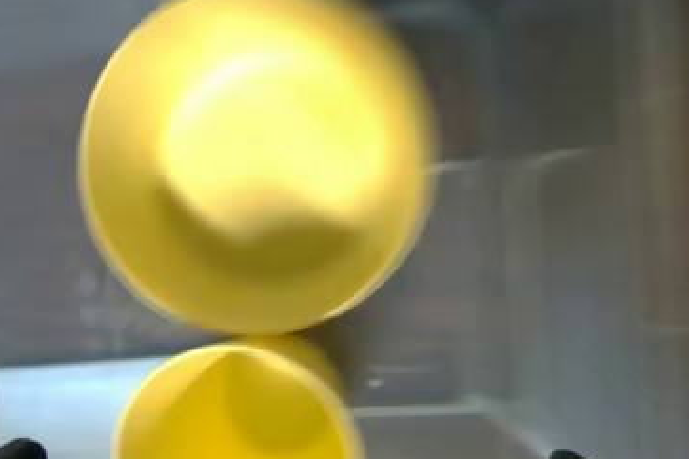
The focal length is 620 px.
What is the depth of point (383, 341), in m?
0.274
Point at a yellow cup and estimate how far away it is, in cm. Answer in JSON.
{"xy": [261, 138], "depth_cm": 25.6}
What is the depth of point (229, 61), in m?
0.244
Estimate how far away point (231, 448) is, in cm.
26.6
